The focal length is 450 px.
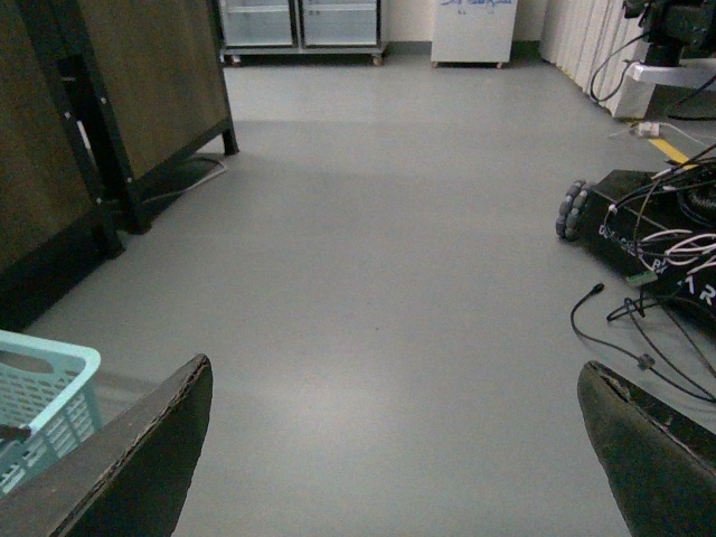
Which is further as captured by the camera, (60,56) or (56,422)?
(60,56)

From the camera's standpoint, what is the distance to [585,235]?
1063mm

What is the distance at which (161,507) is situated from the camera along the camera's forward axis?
79 mm

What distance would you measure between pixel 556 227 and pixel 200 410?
121.6cm

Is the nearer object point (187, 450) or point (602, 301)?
point (187, 450)

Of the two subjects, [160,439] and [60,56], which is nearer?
[160,439]

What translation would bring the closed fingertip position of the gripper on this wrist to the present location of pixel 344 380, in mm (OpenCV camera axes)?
(-34, 166, 687)

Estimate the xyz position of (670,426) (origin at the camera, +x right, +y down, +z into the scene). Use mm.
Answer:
(53, 26, 75)

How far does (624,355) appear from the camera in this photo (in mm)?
816

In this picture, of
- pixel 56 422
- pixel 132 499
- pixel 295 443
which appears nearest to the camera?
pixel 132 499

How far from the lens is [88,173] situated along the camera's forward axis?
1043 millimetres

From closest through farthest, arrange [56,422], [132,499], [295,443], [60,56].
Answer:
[132,499], [56,422], [295,443], [60,56]

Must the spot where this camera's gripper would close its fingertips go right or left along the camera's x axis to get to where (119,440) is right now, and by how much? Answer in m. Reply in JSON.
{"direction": "left", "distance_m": 0.046}

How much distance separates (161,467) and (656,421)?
3.41 inches

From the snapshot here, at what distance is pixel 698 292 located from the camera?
0.794m

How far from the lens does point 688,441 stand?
7.2 centimetres

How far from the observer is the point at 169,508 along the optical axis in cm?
8.1

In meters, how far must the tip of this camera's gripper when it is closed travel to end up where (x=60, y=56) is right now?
1.176

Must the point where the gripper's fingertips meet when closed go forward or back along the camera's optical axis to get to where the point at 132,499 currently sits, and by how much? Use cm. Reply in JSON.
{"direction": "back", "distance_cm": 3.1}

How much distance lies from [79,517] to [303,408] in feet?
2.323

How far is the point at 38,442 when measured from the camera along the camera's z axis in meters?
0.464

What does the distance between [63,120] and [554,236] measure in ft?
4.016

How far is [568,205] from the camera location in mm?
1100

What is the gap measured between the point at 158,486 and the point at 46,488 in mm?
18

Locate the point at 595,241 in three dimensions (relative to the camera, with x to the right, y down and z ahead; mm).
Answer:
(552, -77, 1031)

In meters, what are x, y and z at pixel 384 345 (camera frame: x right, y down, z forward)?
(0.050, 0.137, 0.861)

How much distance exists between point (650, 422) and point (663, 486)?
0.034 feet
